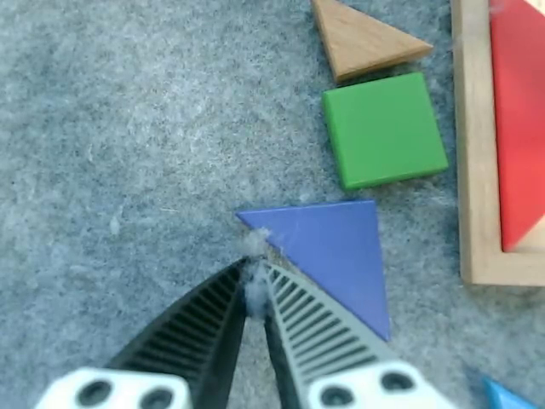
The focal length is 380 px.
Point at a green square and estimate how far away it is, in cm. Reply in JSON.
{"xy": [385, 136], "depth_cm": 12.9}
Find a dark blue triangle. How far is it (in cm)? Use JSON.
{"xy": [329, 240], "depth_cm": 12.7}
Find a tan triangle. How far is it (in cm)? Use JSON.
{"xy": [362, 44], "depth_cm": 13.4}
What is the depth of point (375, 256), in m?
0.125
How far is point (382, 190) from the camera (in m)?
0.136
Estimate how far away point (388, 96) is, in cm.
13.1
